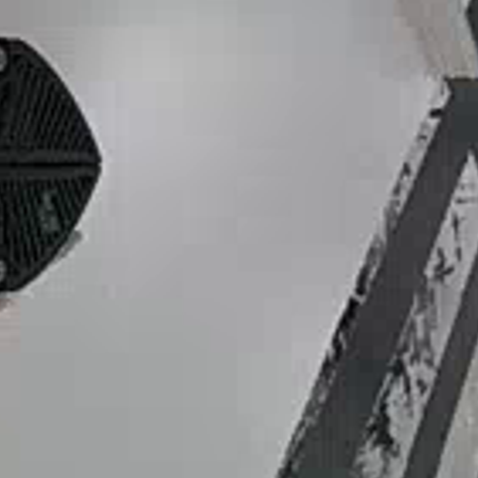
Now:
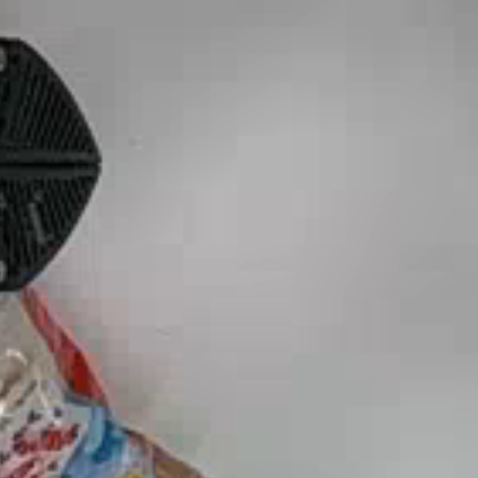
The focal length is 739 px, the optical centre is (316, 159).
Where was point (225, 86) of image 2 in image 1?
out of view
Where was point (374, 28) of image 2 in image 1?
out of view
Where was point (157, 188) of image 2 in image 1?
out of view
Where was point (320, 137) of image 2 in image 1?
out of view
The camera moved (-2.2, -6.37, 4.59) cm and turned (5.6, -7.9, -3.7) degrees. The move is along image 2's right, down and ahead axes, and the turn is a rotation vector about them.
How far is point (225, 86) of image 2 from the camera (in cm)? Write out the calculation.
Same point in image 1: out of view, so can't triangulate
Depth ≈ 29.4 cm
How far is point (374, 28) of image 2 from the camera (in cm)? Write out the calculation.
Same point in image 1: out of view, so can't triangulate
Depth ≈ 36.6 cm
